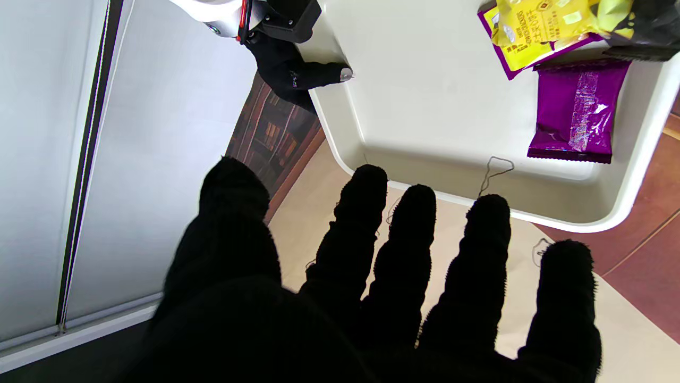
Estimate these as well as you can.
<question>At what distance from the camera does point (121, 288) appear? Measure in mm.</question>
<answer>Roughly 1677mm.</answer>
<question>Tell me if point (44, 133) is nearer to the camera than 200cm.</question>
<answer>Yes.</answer>
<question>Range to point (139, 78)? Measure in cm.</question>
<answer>The depth is 97.3cm.</answer>
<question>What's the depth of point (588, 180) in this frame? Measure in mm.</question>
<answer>Approximately 267mm.</answer>
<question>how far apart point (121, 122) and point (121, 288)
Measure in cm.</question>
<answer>About 114.8cm.</answer>
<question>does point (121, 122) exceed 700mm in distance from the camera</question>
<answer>Yes.</answer>
